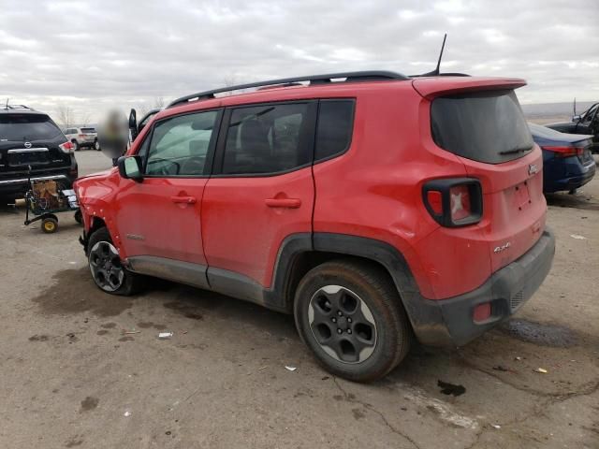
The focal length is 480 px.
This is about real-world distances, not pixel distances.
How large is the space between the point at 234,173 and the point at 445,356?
1930 mm

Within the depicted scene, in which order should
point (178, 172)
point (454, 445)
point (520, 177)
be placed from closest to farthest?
point (454, 445)
point (520, 177)
point (178, 172)

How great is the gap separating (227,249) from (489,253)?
1739mm

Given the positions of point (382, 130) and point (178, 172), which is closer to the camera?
point (382, 130)

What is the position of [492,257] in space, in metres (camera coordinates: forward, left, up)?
(2.59, -1.04, -0.18)

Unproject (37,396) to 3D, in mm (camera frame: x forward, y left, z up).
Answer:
(2980, 1615, -1060)

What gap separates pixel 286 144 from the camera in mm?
3084

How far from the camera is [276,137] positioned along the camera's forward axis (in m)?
3.16

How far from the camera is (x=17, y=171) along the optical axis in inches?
334

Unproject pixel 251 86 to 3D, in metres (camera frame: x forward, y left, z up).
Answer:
(3.50, 0.35, 1.00)

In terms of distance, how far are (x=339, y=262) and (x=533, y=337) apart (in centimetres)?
177

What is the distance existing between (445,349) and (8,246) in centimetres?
610

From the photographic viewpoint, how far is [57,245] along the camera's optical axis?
6.75 metres

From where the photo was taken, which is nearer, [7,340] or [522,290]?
[522,290]

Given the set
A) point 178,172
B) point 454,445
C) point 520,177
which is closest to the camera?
point 454,445

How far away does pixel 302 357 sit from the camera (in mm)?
3365

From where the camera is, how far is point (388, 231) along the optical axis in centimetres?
256

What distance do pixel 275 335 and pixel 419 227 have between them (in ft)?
5.61

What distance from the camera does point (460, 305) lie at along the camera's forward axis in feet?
8.30

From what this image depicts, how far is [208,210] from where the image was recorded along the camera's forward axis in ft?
11.3

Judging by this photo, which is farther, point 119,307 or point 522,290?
point 119,307

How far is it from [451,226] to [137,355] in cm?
237

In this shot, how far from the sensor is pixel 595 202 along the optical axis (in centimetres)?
854
